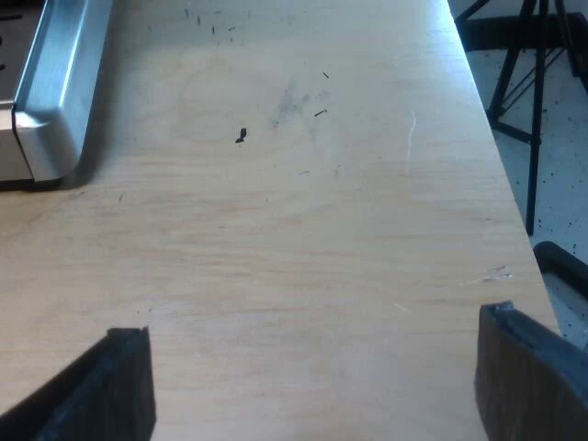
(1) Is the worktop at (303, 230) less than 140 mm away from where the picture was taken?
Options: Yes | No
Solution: No
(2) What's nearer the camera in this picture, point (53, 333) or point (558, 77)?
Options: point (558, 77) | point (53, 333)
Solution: point (53, 333)
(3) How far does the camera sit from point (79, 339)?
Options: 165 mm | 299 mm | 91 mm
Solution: 299 mm
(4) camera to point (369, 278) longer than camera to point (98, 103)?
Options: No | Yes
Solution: No
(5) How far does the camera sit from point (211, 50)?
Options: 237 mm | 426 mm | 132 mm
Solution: 426 mm
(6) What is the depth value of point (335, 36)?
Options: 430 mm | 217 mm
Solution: 430 mm
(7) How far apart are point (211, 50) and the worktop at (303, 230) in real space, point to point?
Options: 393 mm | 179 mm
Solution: 179 mm
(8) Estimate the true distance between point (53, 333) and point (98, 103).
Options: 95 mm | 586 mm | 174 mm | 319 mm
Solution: 174 mm
